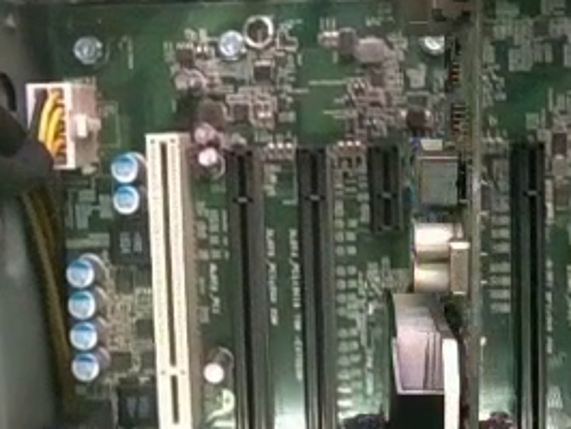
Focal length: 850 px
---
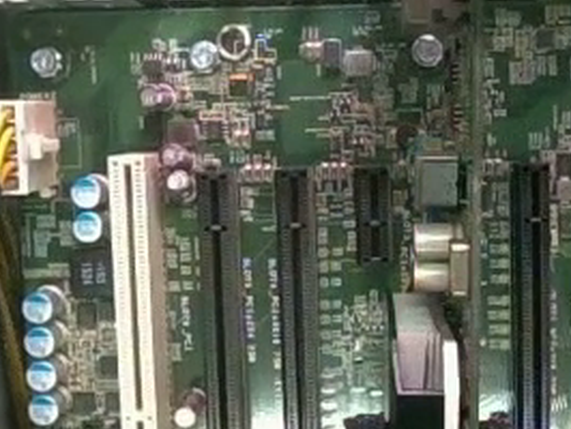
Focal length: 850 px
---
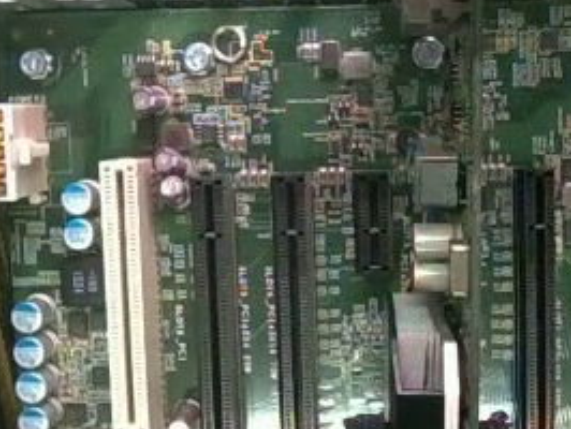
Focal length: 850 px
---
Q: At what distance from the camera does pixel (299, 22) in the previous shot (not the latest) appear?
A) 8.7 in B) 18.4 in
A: A) 8.7 in
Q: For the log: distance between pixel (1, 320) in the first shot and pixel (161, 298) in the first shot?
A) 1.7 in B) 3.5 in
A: A) 1.7 in
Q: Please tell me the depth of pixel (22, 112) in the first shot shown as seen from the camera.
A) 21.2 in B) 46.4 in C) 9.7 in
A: C) 9.7 in
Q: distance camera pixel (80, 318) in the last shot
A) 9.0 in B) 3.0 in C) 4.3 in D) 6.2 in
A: A) 9.0 in
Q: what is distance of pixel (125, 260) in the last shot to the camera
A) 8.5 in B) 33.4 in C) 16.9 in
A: A) 8.5 in
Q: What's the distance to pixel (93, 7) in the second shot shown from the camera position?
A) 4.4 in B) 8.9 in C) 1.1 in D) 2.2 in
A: B) 8.9 in
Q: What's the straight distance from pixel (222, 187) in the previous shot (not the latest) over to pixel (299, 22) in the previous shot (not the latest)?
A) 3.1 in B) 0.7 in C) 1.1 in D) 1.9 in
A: D) 1.9 in
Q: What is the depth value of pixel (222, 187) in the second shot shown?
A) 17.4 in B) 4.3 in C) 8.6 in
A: C) 8.6 in
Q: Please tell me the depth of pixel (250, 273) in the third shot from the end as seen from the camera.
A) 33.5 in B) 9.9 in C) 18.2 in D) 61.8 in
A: B) 9.9 in
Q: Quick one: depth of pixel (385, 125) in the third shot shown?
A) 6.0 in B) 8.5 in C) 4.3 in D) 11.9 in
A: B) 8.5 in
